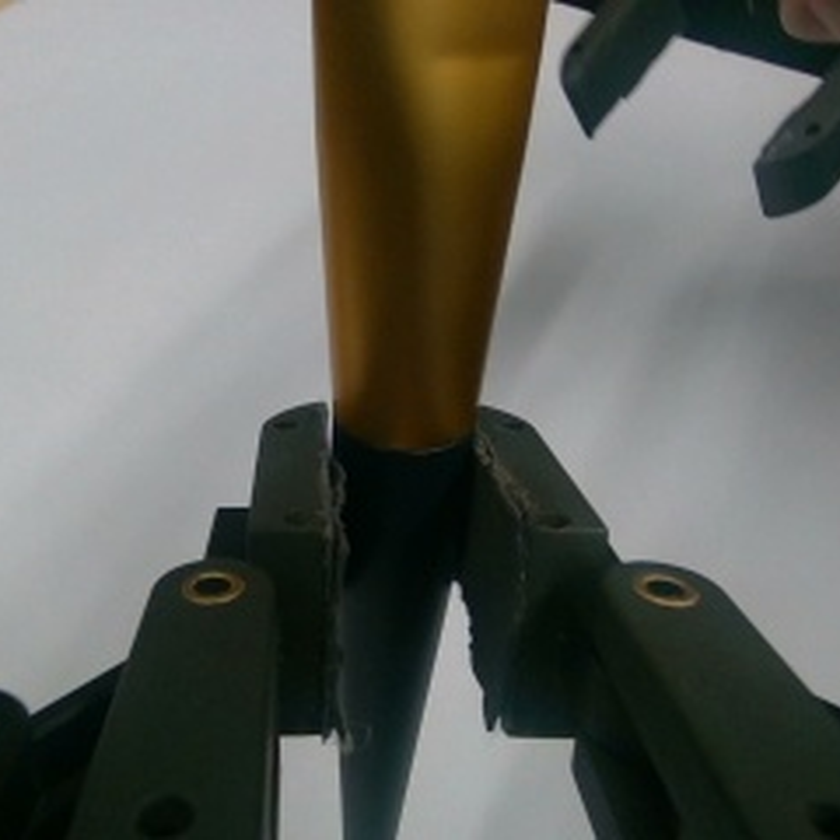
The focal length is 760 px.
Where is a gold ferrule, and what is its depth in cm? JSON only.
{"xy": [425, 61], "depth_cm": 6.5}
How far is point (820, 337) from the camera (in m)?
0.326
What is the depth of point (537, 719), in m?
0.082
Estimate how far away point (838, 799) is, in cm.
4.9
